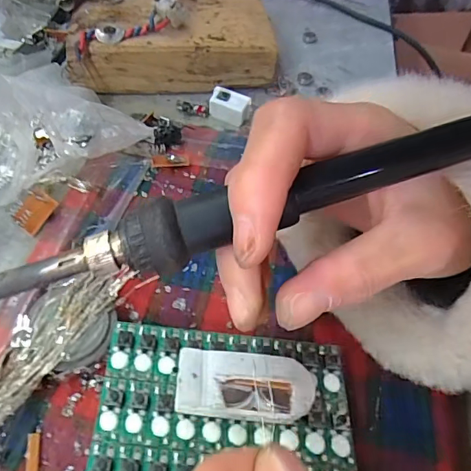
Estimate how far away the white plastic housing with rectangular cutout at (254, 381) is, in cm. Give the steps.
Opposite edges: (176, 380), (316, 393)
Real size ≈ 5.2 cm
Size in pixels = √((316 − 176)² + (393 − 380)²) = 141 px
Focal length ≈ 450 px
Distance from the camera = focal length × real size / size in pixels = 450 × 5.2 / 141 = 16.6 cm
